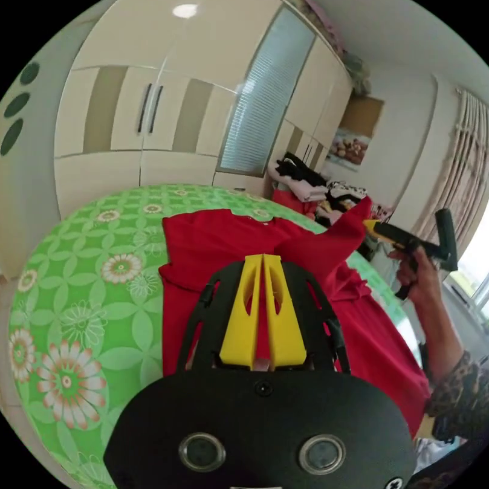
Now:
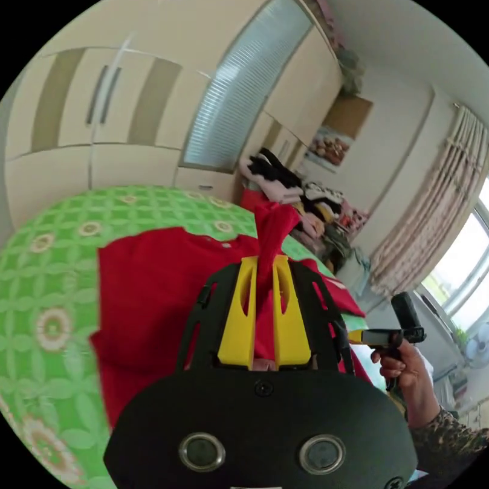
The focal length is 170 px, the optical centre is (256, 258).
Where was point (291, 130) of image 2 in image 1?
[312, 135]
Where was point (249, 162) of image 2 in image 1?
[276, 165]
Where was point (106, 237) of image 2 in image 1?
[168, 213]
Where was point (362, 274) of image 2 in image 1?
[391, 266]
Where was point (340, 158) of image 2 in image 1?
[360, 157]
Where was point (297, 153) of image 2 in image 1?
[319, 156]
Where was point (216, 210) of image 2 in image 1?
[253, 202]
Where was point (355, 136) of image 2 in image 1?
[372, 135]
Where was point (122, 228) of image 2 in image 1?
[180, 209]
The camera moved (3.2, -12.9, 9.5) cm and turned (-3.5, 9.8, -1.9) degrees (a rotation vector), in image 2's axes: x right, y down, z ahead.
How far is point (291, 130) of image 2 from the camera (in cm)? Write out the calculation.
Match in image 1: (312, 135)
Lens distortion: too large to triangulate
Depth by eye ≈ 135.7 cm
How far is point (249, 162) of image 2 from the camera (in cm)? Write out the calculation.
Match in image 1: (276, 165)
Lens distortion: too large to triangulate
Depth by eye ≈ 117.9 cm
